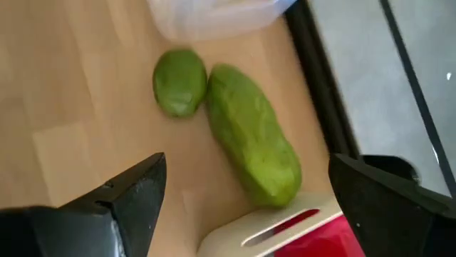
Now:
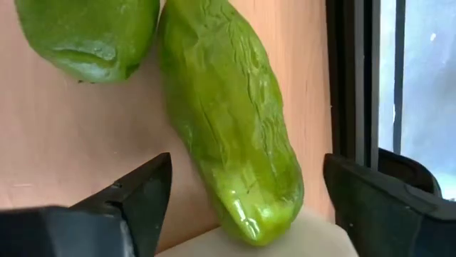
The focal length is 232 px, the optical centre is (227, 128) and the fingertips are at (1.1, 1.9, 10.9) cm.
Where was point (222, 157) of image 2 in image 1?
[246, 142]
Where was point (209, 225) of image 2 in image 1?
[245, 211]
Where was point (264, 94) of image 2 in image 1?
[263, 108]
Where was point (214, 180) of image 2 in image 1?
[243, 157]
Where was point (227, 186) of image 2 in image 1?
[251, 158]
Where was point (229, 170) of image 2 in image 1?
[251, 148]
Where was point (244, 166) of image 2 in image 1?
[258, 146]
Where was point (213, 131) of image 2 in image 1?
[239, 129]
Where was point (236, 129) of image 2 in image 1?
[250, 126]
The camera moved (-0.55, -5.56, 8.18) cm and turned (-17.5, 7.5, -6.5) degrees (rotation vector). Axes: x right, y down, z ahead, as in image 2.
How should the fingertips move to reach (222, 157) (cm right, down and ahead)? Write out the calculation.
Same point in image 1: (246, 142)
Lens distortion: small
With the camera's turn undone = (246, 142) rotated by (17.5, -7.5, 6.5) degrees = (218, 70)
Disparity in y = 70 - 157 = -87 px
Pixels from centre = 70 - 128 = -58 px
Depth = (focal length * move down - pixels from centre * move ahead) / disparity = (232 * (-5.56) - (-58) * 8.18) / (-87) = (-1289.92 - (-474.44)) / (-87) = -815.48 / (-87) = 9.4 cm
Right of the camera = (x - centre x) * depth / focal length = (222 - 227) * 9.4 / 232 = -0.2 cm
Down from the camera = (y - centre y) * depth / focal length = (157 - 128) * 9.4 / 232 = 1.2 cm
From the fingertips = (right, down, depth) - fingertips = (-0.2, 1.2, 9.4) - (1.1, 1.9, 10.9) = (-1.3, -0.7, -1.5) cm
Between the fingers? maybe
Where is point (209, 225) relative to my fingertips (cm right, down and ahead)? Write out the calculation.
Same point in image 1: (245, 211)
Lens distortion: small
With the camera's turn undone = (245, 211) rotated by (17.5, -7.5, 6.5) degrees = (209, 137)
Disparity in y = 137 - 225 = -88 px
Pixels from centre = 137 - 128 = 9 px
Depth = (focal length * move down - pixels from centre * move ahead) / disparity = (232 * (-5.56) - 9 * 8.18) / (-88) = (-1289.92 - 73.62) / (-88) = -1363.54 / (-88) = 15.5 cm
Right of the camera = (x - centre x) * depth / focal length = (209 - 227) * 15.5 / 232 = -1.2 cm
Down from the camera = (y - centre y) * depth / focal length = (225 - 128) * 15.5 / 232 = 6.5 cm
From the fingertips = (right, down, depth) - fingertips = (-1.2, 6.5, 15.5) - (1.1, 1.9, 10.9) = (-2.3, 4.6, 4.6) cm
Between the fingers? no
